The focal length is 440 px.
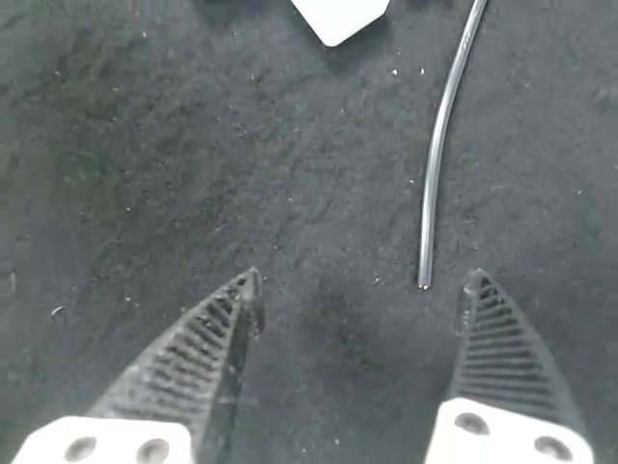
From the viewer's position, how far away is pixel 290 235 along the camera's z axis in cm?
15.9

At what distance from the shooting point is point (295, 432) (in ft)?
0.496

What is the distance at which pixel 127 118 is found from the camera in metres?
0.163

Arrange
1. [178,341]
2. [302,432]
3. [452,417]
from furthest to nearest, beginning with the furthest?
[302,432] → [178,341] → [452,417]

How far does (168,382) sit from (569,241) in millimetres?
145

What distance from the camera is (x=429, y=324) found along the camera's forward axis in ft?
0.512

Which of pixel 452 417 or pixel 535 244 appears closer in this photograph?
pixel 452 417

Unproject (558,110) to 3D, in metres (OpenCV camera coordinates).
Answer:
(0.096, -0.043, 0.165)

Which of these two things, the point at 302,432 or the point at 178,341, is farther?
the point at 302,432

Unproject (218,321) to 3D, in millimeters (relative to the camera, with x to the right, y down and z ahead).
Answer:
(-20, 23, 106)

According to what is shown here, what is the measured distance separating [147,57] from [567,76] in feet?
0.521

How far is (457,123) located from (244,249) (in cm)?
9.2

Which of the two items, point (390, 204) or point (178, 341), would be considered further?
point (390, 204)

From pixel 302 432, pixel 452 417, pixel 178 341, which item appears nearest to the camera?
pixel 452 417

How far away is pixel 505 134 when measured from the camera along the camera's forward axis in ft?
0.538

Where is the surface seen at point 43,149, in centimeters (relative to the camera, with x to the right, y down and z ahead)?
(-9.5, -2.8, 16.1)

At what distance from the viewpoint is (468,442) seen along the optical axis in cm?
7.2

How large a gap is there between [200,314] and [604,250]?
14.5 cm

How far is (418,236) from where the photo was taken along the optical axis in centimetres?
16.0

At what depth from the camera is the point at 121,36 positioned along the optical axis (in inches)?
6.52

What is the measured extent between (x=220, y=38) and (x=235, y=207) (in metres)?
0.065

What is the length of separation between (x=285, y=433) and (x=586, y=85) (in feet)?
0.556

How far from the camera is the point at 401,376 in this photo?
154mm
